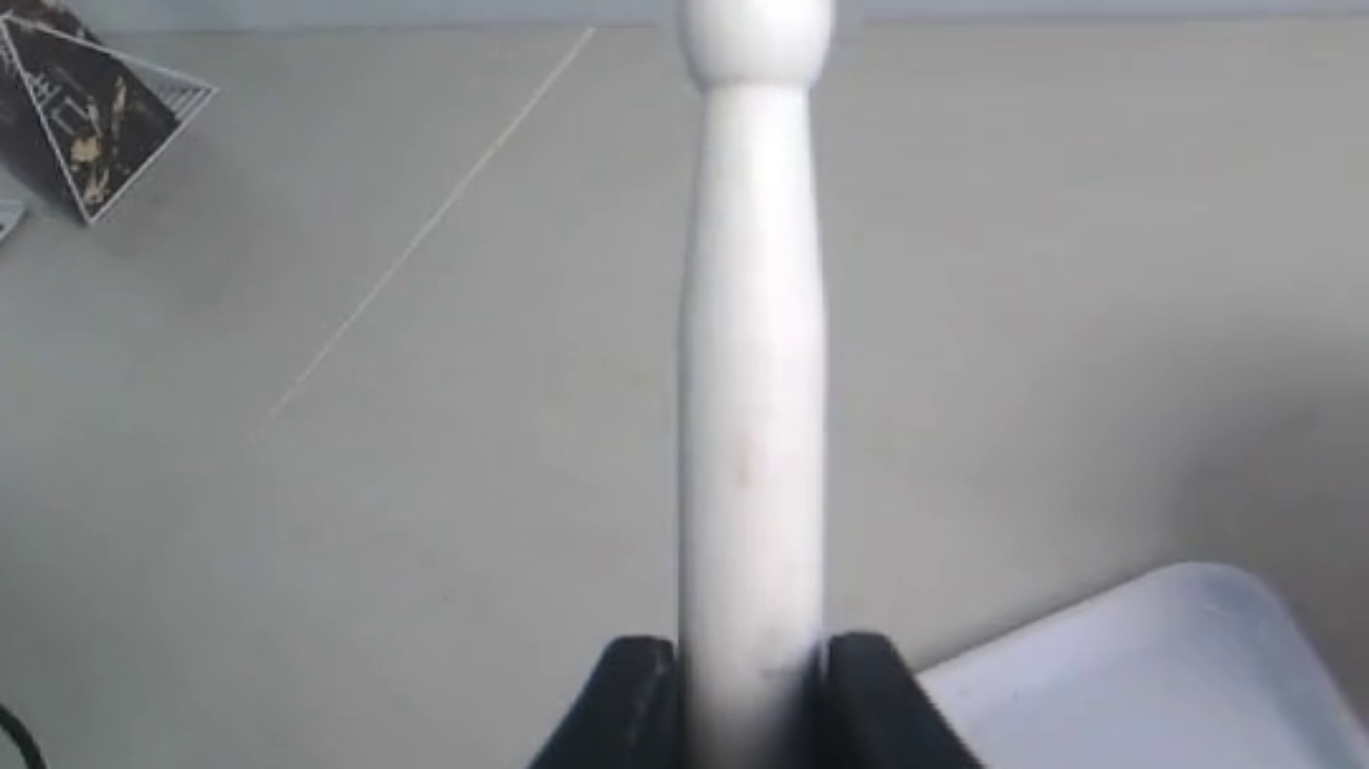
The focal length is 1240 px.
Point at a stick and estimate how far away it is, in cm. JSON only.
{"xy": [757, 335], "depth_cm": 11.0}
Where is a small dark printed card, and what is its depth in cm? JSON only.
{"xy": [72, 117], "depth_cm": 120.3}
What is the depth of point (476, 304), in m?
0.79
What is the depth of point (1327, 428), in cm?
46.0
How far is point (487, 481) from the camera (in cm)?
66.9
